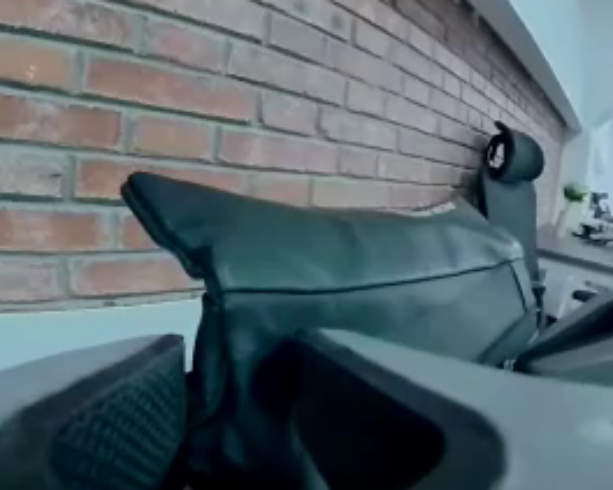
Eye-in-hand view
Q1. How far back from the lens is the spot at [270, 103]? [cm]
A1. 46.8

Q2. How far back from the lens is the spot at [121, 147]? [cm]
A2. 34.5

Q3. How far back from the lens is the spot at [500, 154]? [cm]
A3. 104.7

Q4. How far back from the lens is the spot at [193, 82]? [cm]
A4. 38.0

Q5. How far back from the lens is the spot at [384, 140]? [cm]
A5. 67.6

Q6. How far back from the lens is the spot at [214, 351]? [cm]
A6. 10.2

